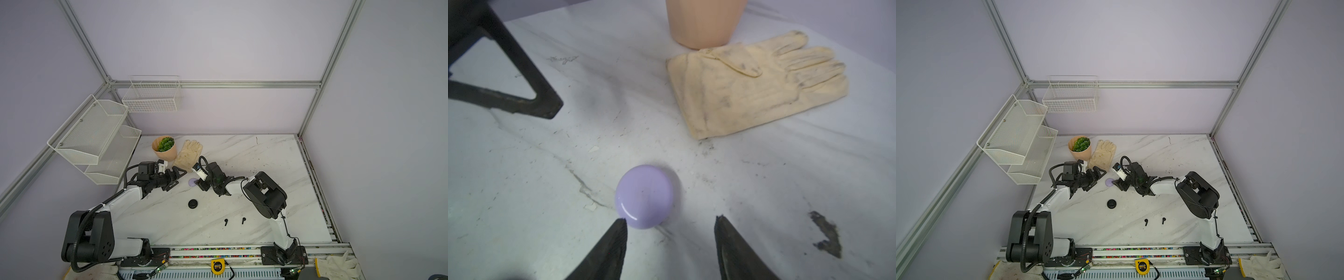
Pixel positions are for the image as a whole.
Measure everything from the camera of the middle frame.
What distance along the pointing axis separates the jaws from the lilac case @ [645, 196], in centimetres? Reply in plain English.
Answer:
The lilac case @ [645, 196] lies ahead of the gripper tips, along the gripper axis, by 3.3 centimetres.
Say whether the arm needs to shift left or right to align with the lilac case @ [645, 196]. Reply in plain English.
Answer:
Relative to the end effector, the lilac case @ [645, 196] falls on the left.
